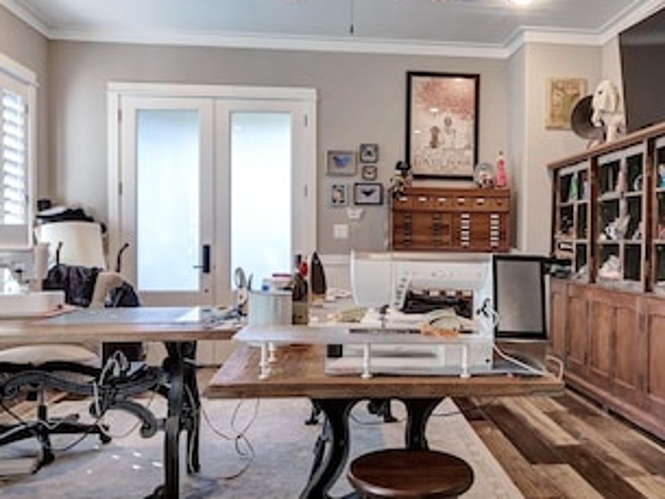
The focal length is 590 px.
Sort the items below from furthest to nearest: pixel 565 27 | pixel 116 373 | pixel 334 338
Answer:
pixel 565 27, pixel 116 373, pixel 334 338

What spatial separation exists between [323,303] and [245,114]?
3359 mm

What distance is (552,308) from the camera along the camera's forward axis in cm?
469

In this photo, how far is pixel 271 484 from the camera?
2.88 meters

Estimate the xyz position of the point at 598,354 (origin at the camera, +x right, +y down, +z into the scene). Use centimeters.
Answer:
(187, 73, 392)

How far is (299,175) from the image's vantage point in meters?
5.49

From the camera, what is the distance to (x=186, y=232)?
5.56m

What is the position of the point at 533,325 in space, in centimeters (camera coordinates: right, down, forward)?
(164, 61, 460)

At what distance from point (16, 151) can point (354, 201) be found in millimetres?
2789

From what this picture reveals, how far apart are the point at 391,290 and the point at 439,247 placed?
10.7ft

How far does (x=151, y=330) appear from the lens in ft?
8.10

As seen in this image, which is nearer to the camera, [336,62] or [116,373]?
[116,373]

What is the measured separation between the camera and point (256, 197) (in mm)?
5553

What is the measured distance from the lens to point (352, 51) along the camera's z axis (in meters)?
5.45

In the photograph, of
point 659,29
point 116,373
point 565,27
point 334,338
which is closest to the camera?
point 334,338

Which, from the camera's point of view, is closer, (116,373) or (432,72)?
(116,373)

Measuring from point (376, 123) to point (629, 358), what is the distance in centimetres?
306

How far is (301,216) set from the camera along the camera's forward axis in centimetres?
550

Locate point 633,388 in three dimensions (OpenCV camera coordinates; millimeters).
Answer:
(1875, 863, 3462)

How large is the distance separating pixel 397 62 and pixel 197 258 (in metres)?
2.60

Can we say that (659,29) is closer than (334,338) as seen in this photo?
No

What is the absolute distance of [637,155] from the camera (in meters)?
3.70

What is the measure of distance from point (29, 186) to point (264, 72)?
220 cm
